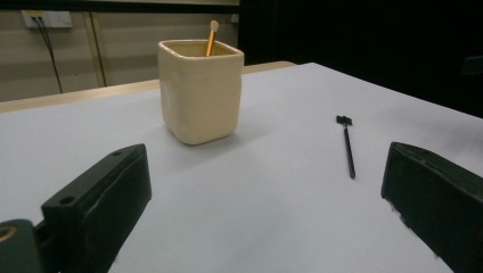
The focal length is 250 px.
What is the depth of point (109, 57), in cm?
135.5
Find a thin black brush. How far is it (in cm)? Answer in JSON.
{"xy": [346, 146], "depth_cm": 33.9}
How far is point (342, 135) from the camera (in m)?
0.368
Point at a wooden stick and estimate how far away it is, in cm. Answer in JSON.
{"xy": [211, 35], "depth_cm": 32.0}
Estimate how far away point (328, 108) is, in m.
0.448
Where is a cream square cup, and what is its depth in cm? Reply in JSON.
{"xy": [199, 90], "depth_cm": 26.4}
